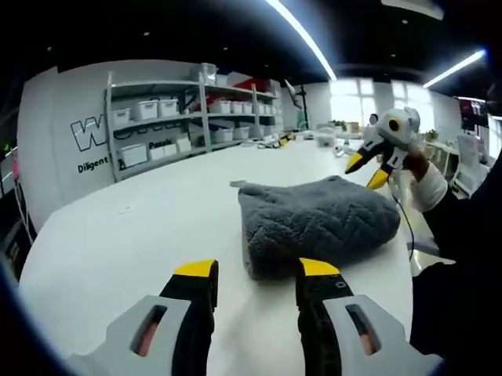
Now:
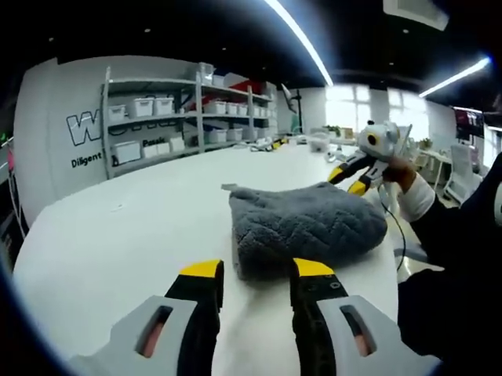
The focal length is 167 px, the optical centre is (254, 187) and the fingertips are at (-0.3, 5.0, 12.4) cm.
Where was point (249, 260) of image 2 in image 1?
[261, 259]
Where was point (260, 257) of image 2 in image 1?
[272, 254]
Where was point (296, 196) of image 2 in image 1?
[307, 191]
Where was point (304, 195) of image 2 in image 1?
[315, 189]
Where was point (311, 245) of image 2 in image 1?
[325, 241]
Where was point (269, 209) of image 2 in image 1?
[279, 205]
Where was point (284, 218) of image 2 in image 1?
[296, 213]
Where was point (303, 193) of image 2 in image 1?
[314, 187]
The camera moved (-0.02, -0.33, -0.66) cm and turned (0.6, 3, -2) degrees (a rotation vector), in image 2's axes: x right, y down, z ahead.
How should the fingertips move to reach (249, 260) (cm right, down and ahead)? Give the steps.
In image 1: (261, 259)
Lens distortion: small
Without the rotation = (261, 259) rotated by (-0.6, -3, 2) degrees = (250, 261)
Disparity in x = 250 - 249 = 1 px, too small to triangulate
Estimated depth ≈ 15.2 cm
Right of the camera ≈ -0.4 cm
Down from the camera ≈ 7.1 cm
Offset = (right, down, depth) - fingertips = (-0.4, 7.1, 15.2) - (-0.3, 5.0, 12.4) = (-0.1, 2.1, 2.8) cm
Would the fingertips close on that exact spot? no
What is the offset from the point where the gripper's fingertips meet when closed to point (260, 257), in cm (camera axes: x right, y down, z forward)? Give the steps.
In image 1: (272, 254)
Lens distortion: small
Without the rotation = (272, 254) rotated by (-0.6, -3, 2) degrees = (261, 256)
Disparity in x = 261 - 260 = 1 px, too small to triangulate
Estimated depth ≈ 14.9 cm
Right of the camera ≈ 0.6 cm
Down from the camera ≈ 6.6 cm
Offset = (right, down, depth) - fingertips = (0.6, 6.6, 14.9) - (-0.3, 5.0, 12.4) = (0.9, 1.6, 2.5) cm
Would the fingertips close on that exact spot? no
